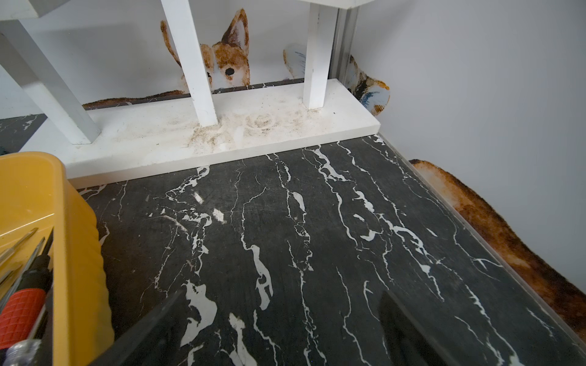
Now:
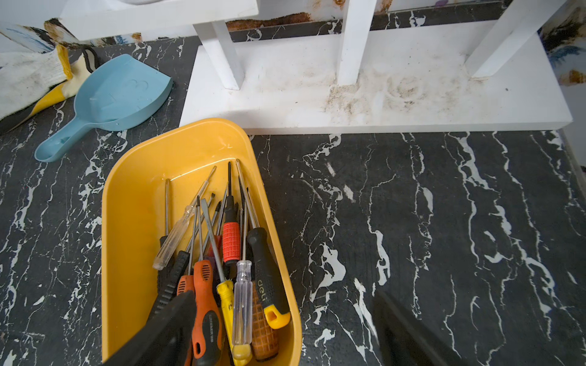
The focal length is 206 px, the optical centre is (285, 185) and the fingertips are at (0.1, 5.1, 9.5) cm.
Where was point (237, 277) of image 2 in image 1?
out of view
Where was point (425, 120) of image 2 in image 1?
[280, 138]
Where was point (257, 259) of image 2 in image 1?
[47, 327]
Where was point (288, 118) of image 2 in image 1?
[146, 157]
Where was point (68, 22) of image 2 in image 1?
out of view
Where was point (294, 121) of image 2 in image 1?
[153, 159]
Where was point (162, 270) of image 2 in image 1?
out of view
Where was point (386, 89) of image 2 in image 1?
[245, 124]
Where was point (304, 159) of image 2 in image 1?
[167, 195]
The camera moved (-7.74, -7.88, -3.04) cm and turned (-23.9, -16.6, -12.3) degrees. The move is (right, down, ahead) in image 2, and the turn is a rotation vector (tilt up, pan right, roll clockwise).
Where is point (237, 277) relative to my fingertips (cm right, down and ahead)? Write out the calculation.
Same point in image 1: out of view, so can't triangulate
Depth ≈ 20.4 cm
Right of the camera ≈ -4.7 cm
Down from the camera ≈ 8.5 cm
From the fingertips = (right, down, depth) - fingertips = (-4.7, 8.5, 20.4) - (0.1, 5.1, 9.5) = (-4.8, 3.4, 10.9) cm
Between the fingers? no
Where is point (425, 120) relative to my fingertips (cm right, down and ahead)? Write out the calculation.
Same point in image 1: (280, 138)
Lens distortion: small
Without the rotation = (280, 138) rotated by (23.9, 16.6, 12.3) degrees = (372, 33)
Disparity in y = 33 - 120 = -87 px
Pixels from centre = 33 - 185 = -152 px
Depth = (focal length · move down - pixels from centre · move ahead) / disparity = (206 · (-7.88) - (-152) · (-3.04)) / (-87) = (-1623.28 - 462.08) / (-87) = -2085.36 / (-87) = 24.0 cm
Right of the camera ≈ 16.5 cm
Down from the camera ≈ -7.1 cm
From the fingertips = (right, down, depth) - fingertips = (16.5, -7.1, 24.0) - (0.1, 5.1, 9.5) = (16.4, -12.2, 14.5) cm
Between the fingers? no
